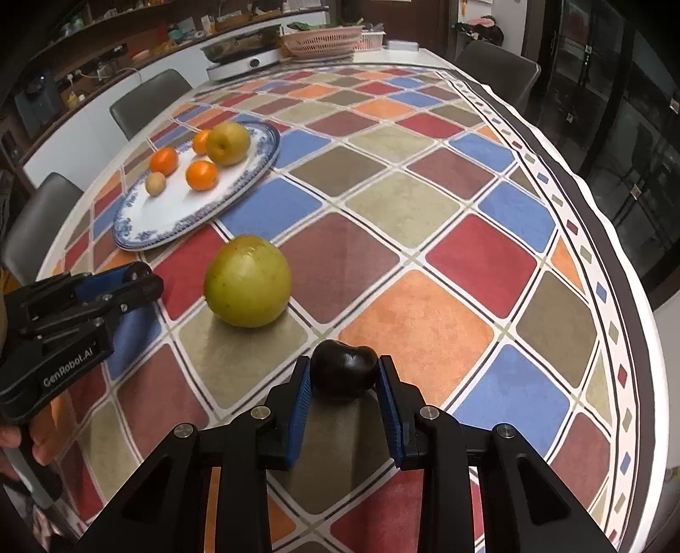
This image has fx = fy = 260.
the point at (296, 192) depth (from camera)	20.4 centimeters
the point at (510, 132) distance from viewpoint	26.0 centimeters
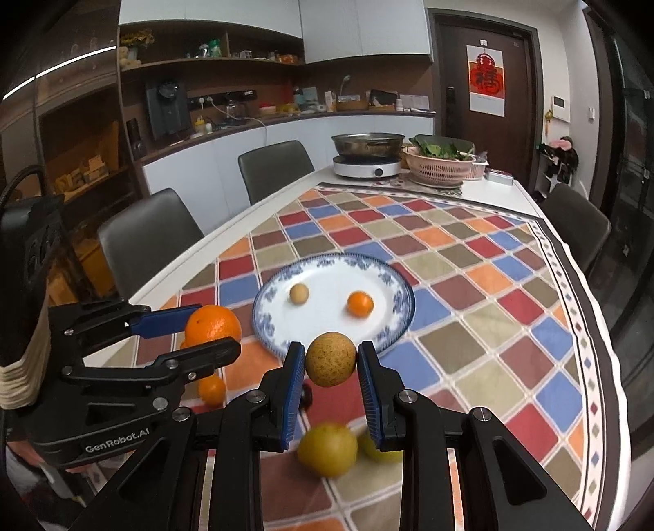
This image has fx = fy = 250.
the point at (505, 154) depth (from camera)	163.8 centimeters
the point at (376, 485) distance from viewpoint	16.0 centimeters
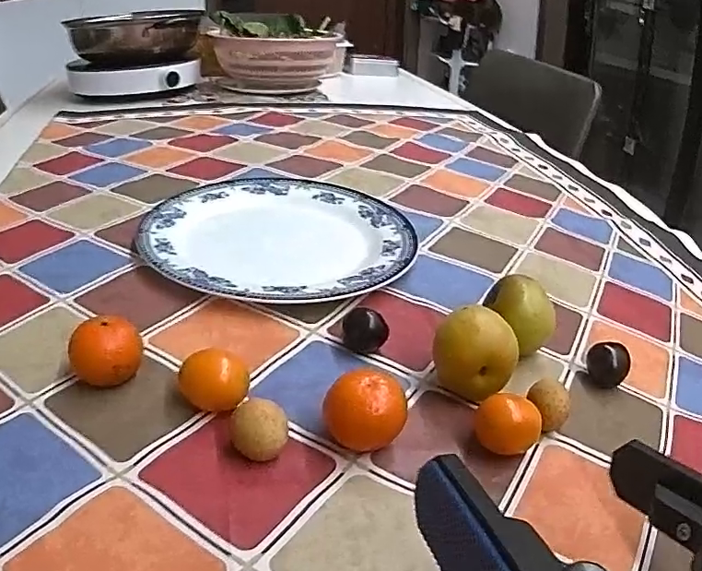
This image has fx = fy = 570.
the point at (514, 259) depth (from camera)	47.0 centimeters
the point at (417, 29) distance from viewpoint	240.6 centimeters
